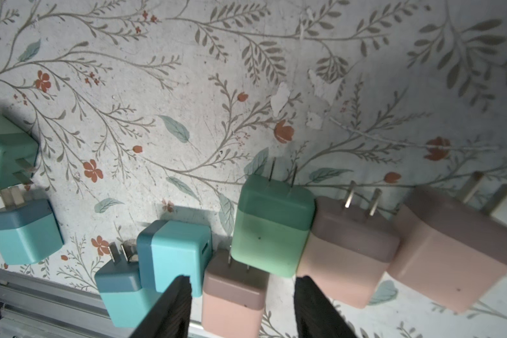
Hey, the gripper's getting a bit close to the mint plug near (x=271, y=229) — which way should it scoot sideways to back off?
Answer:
left
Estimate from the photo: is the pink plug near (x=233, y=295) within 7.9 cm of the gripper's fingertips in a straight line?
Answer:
yes
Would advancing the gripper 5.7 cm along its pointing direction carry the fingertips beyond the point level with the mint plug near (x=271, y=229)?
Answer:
yes
